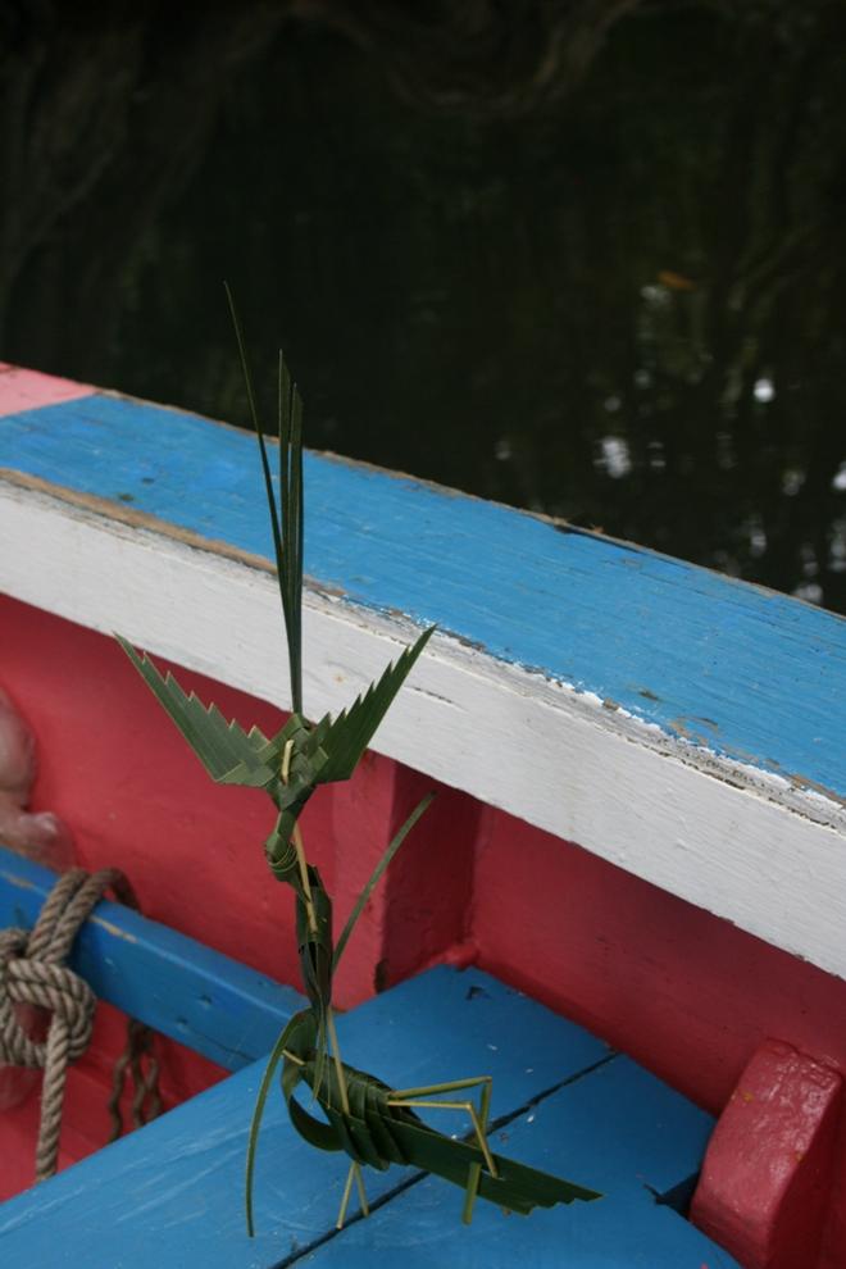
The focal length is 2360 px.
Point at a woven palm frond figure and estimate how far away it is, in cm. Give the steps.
Pixel: (292, 782)
Opposite edges: (228, 295), (465, 1218)
Apparent size = sqrt((465 - 228)**2 + (1218 - 295)**2) = 953 px
True size ~ 41.0 cm
Depth = focal length * true size / apparent size = 2360 * 41.0 / 953 = 101.5 cm
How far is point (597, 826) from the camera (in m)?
1.139
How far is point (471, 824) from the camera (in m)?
1.329
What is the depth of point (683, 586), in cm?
125.9
